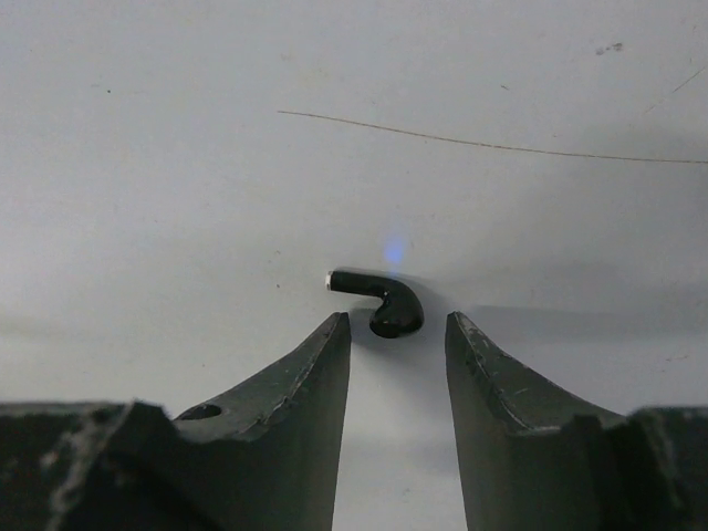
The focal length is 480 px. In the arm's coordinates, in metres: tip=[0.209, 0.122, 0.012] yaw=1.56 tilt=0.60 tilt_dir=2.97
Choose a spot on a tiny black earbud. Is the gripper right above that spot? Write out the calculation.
Tiny black earbud: at (396, 321)
Going straight down, the gripper lands at: (397, 322)
Offset right in the picture ≈ 0.000 m
Offset up in the picture ≈ 0.001 m
Picture right, in the arm's axes = (cos(yaw), sin(yaw)) = (cos(1.56), sin(1.56)) = (0.011, 1.000)
Picture up, in the arm's axes = (-sin(yaw), cos(yaw)) = (-1.000, 0.011)
Move = offset right · picture right + offset up · picture up = 0.000 · (0.011, 1.000) + 0.001 · (-1.000, 0.011) = (-0.001, 0.000) m
New position = tip + move = (0.209, 0.122) + (-0.001, 0.000) = (0.208, 0.122) m
Distance to move = √((-0.001)² + 0.000²) = 0.001 m
Lined up (within 0.02 m)? 0.001 < 0.02, so yes
